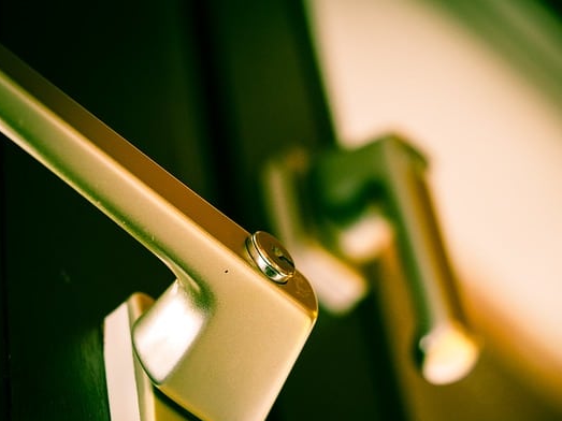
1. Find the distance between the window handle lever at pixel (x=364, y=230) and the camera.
44.7 cm
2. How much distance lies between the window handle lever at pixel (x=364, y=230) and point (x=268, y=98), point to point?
6.9 cm
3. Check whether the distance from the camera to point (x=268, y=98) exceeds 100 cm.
no
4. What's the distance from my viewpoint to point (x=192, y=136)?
39.7 cm
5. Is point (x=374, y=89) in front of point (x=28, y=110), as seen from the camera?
no
